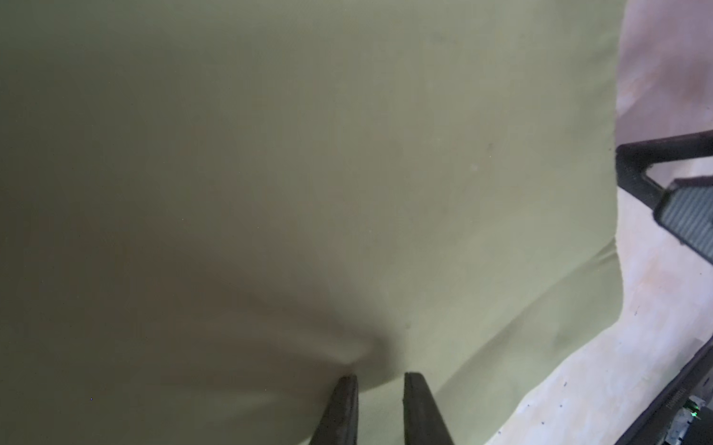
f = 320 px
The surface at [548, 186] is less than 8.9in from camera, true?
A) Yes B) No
A) Yes
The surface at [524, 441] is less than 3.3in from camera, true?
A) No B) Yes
A) No
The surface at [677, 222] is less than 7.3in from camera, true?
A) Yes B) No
A) Yes
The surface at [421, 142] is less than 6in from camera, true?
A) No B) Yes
B) Yes
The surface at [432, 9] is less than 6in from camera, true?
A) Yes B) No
A) Yes
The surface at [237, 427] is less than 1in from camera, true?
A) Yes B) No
B) No
